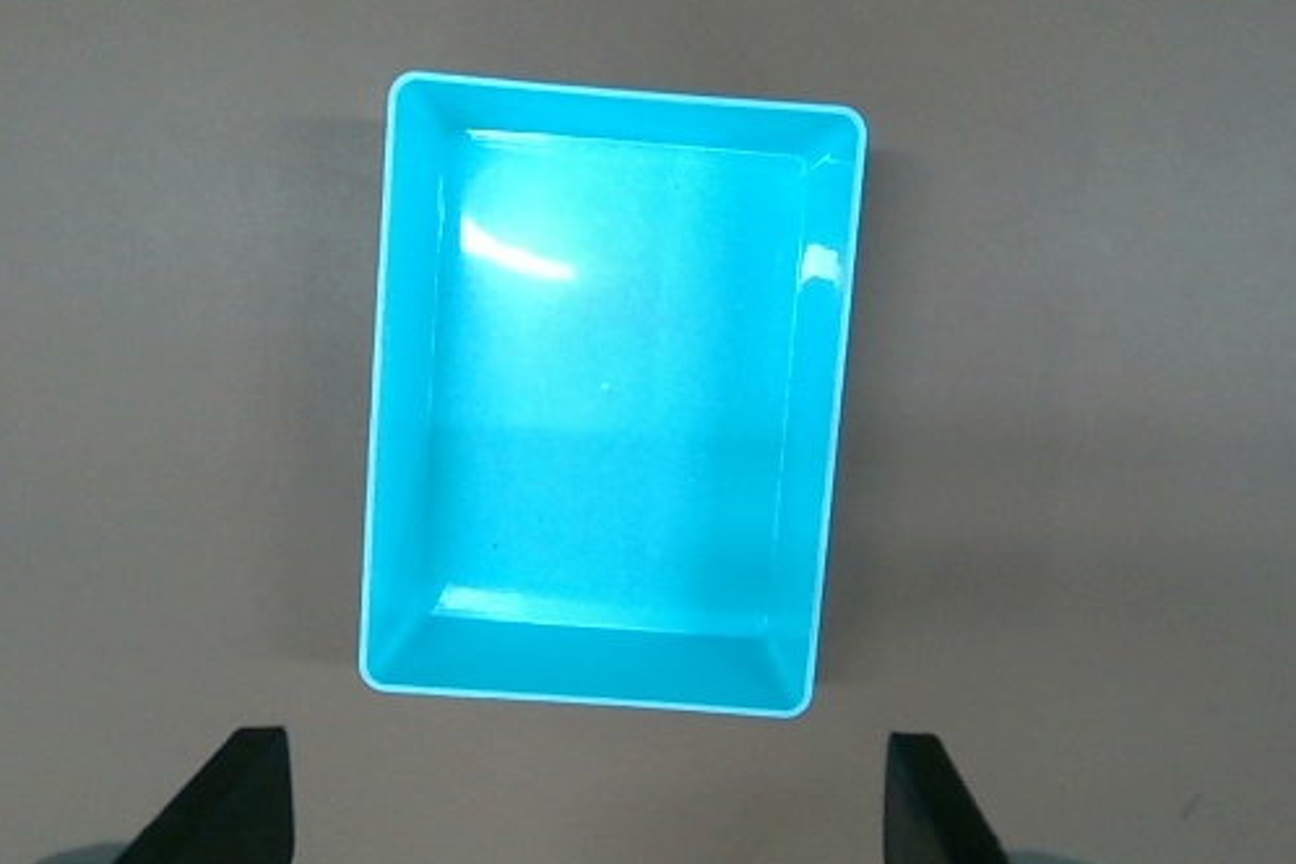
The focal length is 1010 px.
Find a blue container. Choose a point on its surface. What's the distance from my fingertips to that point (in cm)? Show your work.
Where the fingertips would meet: pixel (587, 790), depth ≈ 16.4 cm
Blue container: pixel (618, 279), depth ≈ 61.6 cm
Ahead = object depth − fingertip depth = 61.6 − 16.4 = 45.2 cm
Right of the fingertips ≈ -1.0 cm
Down from the fingertips ≈ -14.1 cm
Distance = √(ahead² + right² + down²) = √(45.2² + (-1.0)² + (-14.1)²) = 47.4 cm
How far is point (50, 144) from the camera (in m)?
0.597
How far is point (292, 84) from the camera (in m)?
0.598
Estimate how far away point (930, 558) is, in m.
0.638
